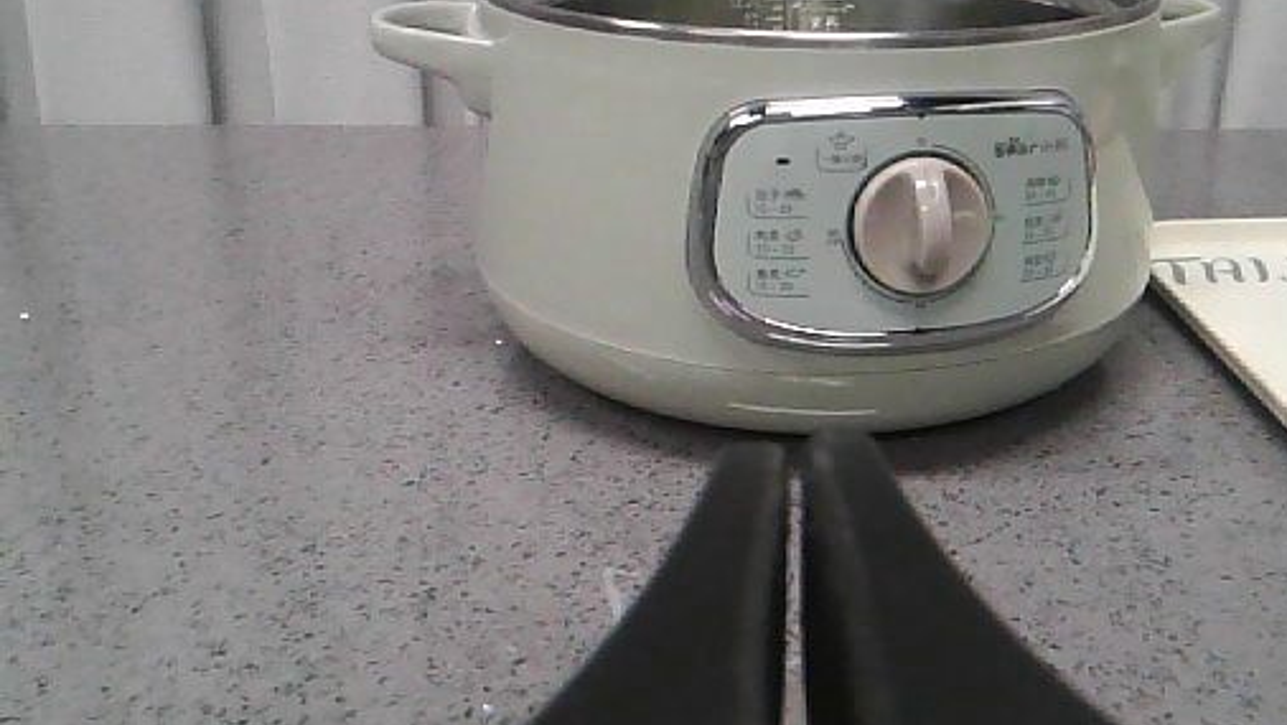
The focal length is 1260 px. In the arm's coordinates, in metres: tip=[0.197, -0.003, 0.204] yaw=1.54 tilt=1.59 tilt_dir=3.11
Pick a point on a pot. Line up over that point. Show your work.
Pot: at (817, 181)
Spot straight below the gripper: below the image
Offset right in the image ≈ 0.013 m
Offset up in the image ≈ 0.225 m
Image right, in the arm's axes = (cos(yaw), sin(yaw)) = (cos(1.54), sin(1.54)) = (0.031, 1.000)
Image up, in the arm's axes = (-sin(yaw), cos(yaw)) = (-1.000, 0.031)
Move = offset right × image right + offset up × image up = 0.013 × (0.031, 1.000) + 0.225 × (-1.000, 0.031) = (-0.225, 0.020) m
Target = tip + move = (0.197, -0.003) + (-0.225, 0.020) = (-0.028, 0.017) m
Length of the move = √((-0.225)² + 0.020²) = 0.226 m
Already lined up (within 0.02 m)? 0.226 ≥ 0.02, so no
